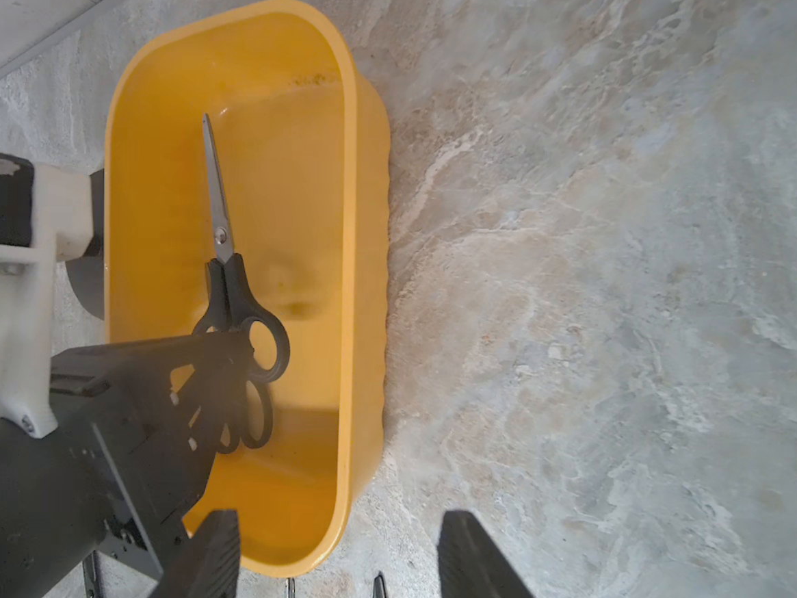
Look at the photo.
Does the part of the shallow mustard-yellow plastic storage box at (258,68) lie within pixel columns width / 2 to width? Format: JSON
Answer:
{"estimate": "no"}
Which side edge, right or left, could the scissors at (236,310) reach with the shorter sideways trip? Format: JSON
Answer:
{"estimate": "left"}
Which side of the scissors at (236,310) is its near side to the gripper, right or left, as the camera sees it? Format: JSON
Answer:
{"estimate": "right"}
